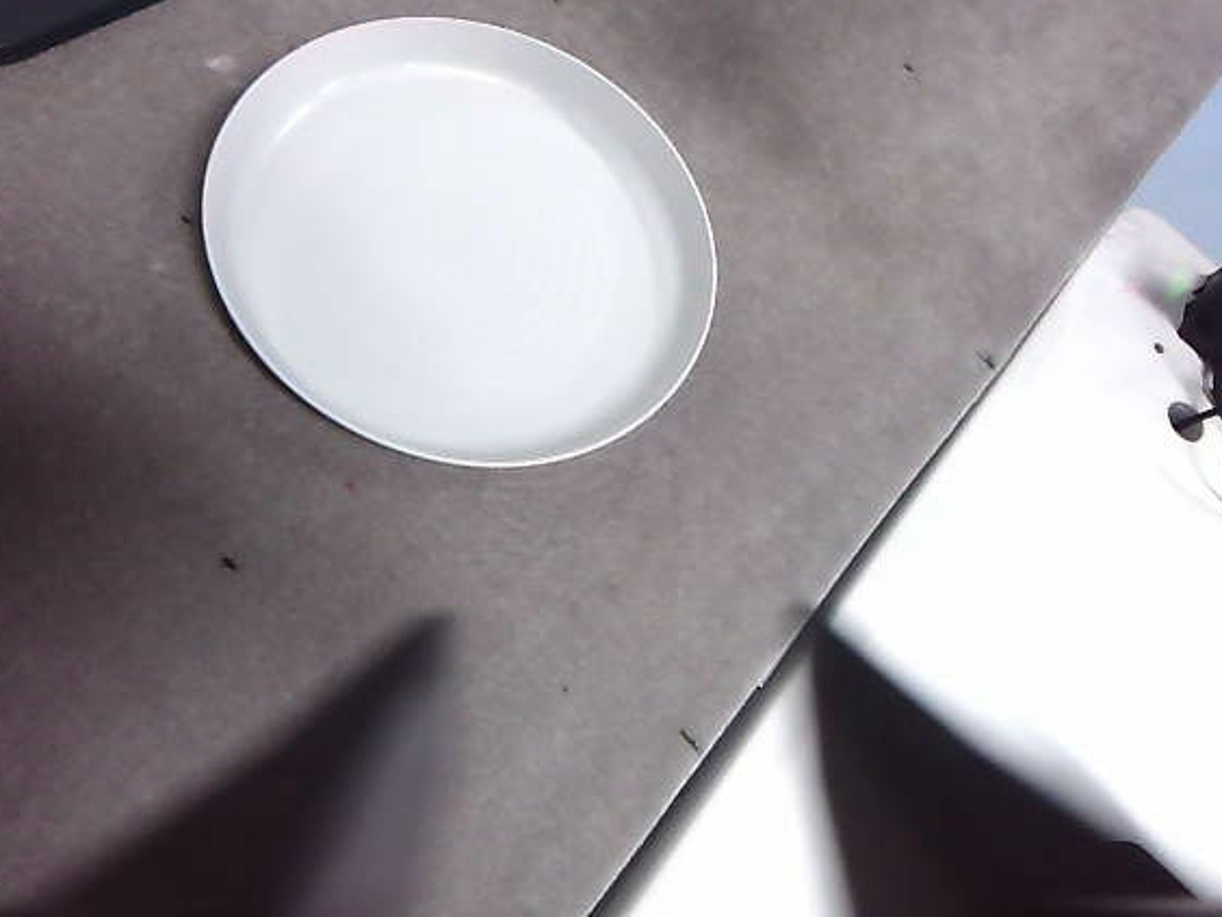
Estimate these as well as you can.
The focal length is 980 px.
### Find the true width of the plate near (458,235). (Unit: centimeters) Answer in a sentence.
The plate near (458,235) measures 18.7cm across.

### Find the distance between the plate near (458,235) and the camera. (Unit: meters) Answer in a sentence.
From the viewpoint of this photo, the plate near (458,235) is 0.371m away.

